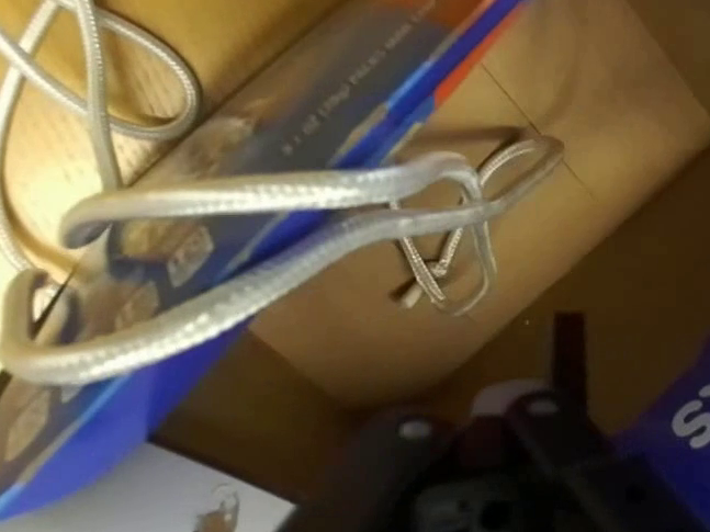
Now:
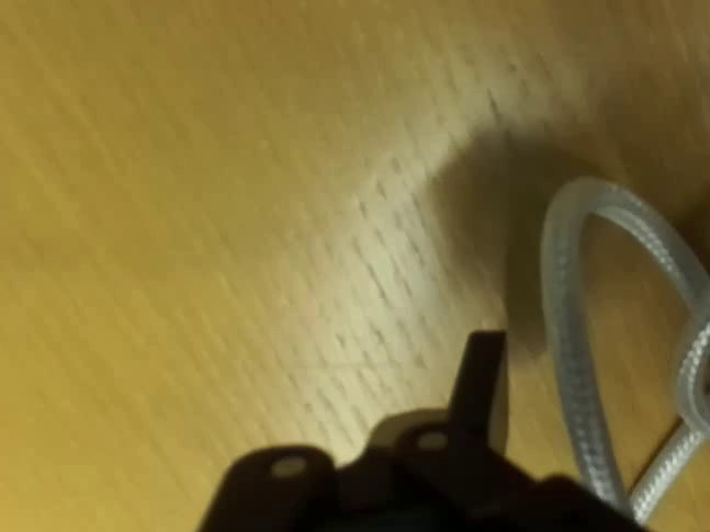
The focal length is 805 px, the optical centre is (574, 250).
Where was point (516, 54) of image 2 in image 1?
out of view
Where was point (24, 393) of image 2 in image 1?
out of view
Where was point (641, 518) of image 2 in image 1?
[14, 64]
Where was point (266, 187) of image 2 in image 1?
out of view
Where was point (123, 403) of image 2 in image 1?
out of view
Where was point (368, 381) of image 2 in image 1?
out of view
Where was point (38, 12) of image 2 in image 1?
out of view
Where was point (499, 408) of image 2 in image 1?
on the gripper
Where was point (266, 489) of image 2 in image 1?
on the gripper
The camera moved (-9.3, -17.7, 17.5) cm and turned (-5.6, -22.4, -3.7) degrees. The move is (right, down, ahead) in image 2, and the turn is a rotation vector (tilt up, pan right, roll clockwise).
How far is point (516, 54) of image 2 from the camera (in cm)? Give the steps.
Match in image 1: out of view, so can't triangulate
Estimated depth ~ 15.4 cm
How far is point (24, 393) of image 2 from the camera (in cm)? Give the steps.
Match in image 1: out of view, so can't triangulate
Estimated depth ~ 18.8 cm
